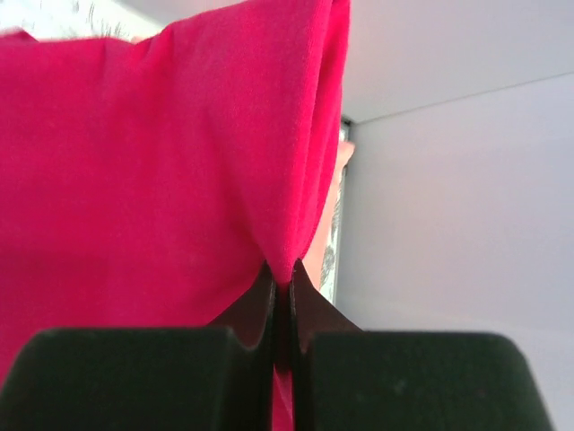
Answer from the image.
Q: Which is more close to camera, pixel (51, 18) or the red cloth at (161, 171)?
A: It's the red cloth at (161, 171).
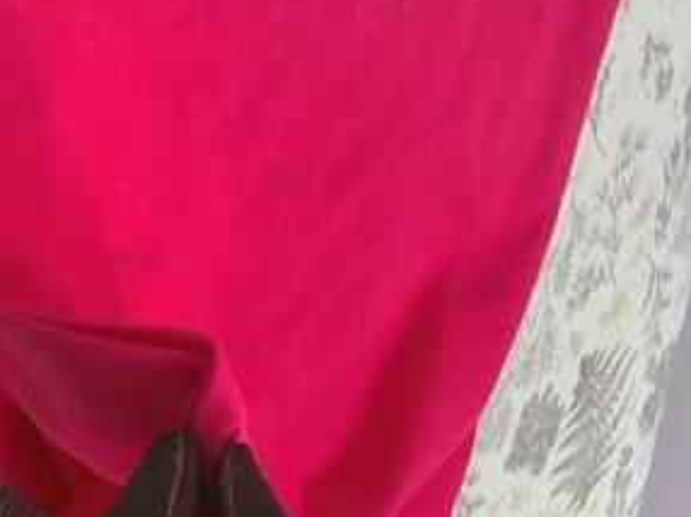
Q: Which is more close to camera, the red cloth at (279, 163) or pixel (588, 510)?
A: It's the red cloth at (279, 163).
